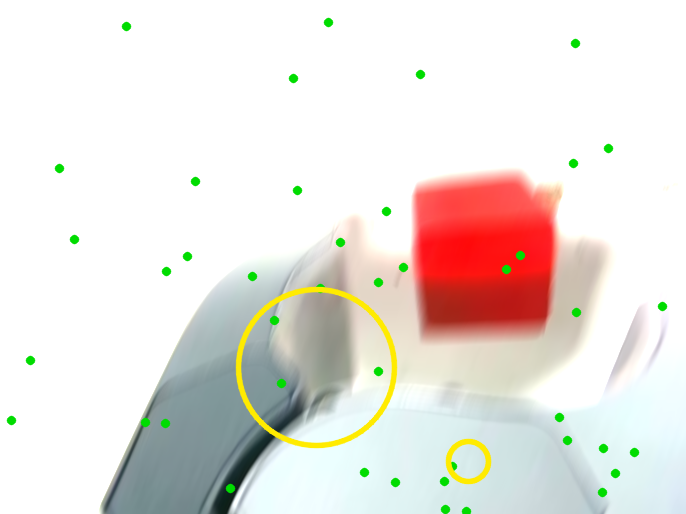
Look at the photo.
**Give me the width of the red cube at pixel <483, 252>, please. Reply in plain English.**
About 0.040 m.

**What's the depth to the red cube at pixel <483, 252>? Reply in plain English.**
About 0.123 m from the camera.

